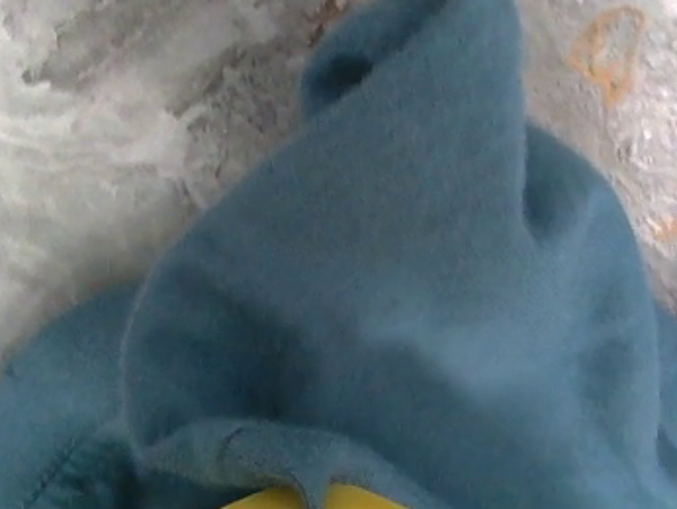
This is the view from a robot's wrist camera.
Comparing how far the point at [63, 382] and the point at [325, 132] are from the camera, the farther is the point at [63, 382].
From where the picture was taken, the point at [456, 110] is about 101 mm away.
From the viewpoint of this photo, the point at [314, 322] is 105 mm away.
